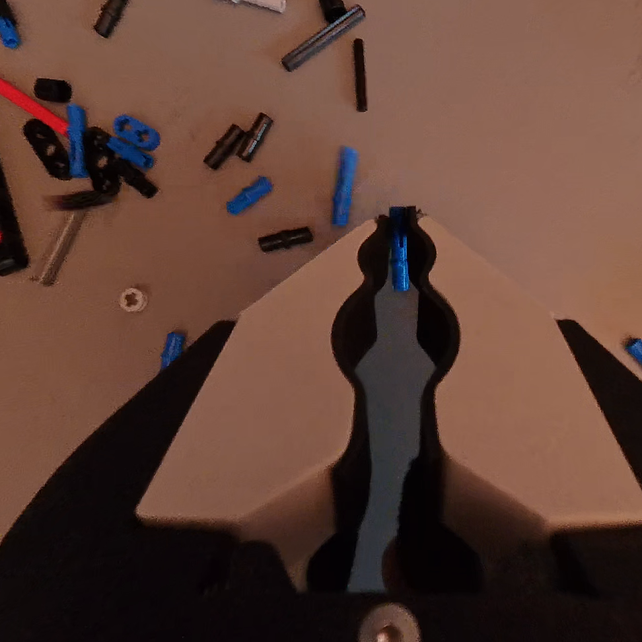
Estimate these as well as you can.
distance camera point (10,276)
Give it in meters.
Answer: Roughly 0.191 m from the viewpoint.
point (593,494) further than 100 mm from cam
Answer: no
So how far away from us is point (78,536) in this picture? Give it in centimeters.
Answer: 6.9 cm or so.
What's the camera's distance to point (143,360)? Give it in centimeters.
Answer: 18.0 cm.
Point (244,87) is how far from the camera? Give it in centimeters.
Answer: Looks like 17.5 cm.
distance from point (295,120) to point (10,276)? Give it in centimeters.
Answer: 10.7 cm or so.
